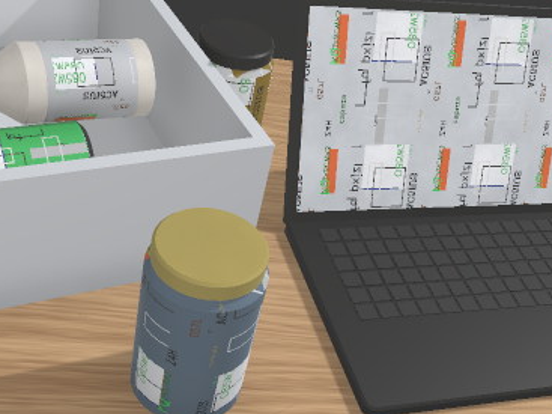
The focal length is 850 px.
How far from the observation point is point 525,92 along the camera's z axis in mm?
807

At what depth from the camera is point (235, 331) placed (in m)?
0.529

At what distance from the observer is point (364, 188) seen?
2.547 ft

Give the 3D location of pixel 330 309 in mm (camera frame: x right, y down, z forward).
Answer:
(44, 83, 683)

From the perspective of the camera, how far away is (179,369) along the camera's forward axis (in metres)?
0.542

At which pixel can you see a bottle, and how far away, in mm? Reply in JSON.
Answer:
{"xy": [62, 80], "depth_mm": 691}

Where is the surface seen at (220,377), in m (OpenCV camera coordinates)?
(-0.037, 0.112, 0.553)

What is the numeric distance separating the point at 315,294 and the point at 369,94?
0.186 meters

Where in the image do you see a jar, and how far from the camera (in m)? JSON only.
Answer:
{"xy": [197, 313], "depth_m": 0.509}

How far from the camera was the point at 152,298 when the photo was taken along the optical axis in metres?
0.522

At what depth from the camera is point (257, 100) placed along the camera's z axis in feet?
2.639

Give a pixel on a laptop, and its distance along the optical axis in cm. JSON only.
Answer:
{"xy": [459, 205], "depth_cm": 81.5}

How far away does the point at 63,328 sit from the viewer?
0.629m

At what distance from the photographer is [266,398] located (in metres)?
0.615
